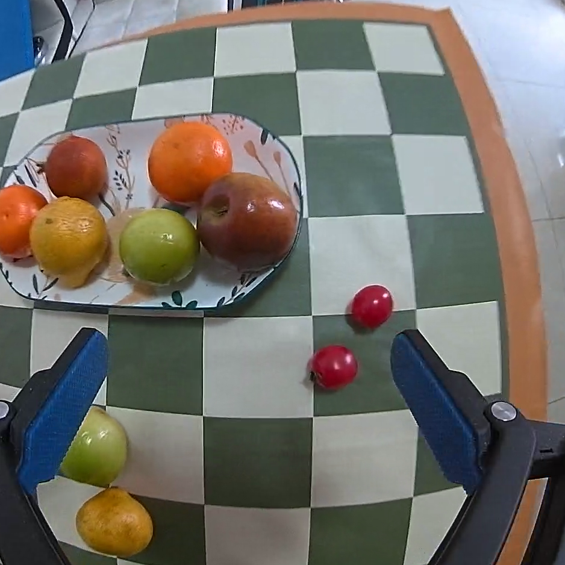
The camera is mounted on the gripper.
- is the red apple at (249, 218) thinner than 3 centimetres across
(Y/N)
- N
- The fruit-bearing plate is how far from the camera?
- 26.4 centimetres
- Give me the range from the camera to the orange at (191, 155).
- 25.4 centimetres
